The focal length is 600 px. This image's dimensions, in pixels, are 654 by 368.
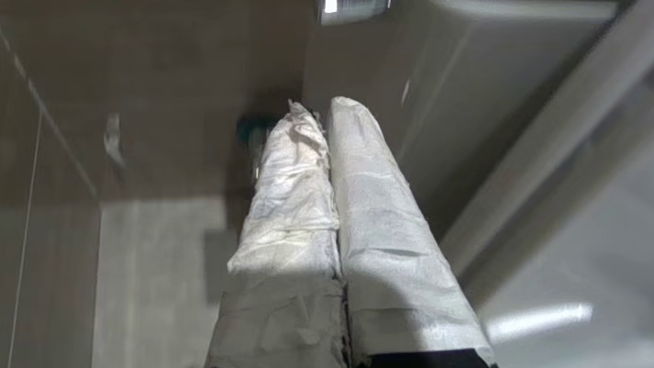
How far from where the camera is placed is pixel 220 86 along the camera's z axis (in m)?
0.628

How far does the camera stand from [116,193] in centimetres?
84.5

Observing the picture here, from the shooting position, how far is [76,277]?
0.738m

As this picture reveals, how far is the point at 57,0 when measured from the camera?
473mm

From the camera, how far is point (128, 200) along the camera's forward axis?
87.2cm

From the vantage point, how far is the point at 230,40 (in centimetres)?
55.7

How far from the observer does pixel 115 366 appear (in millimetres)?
794

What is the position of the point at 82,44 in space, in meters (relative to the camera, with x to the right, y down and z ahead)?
(-0.228, -0.130, 0.528)

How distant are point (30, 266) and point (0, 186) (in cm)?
10.4

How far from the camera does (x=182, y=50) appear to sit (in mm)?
561

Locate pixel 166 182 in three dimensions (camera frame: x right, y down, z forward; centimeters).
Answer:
(-23.1, -0.3, 83.1)

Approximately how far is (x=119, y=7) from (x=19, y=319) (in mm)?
299

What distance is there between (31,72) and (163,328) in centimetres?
42.1

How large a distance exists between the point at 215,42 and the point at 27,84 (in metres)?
0.196

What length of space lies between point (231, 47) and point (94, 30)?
12.8 cm

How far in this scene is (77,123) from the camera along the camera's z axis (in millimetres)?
648

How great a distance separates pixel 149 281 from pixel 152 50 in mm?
414

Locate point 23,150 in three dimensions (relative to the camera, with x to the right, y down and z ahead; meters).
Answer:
(-0.300, -0.033, 0.558)
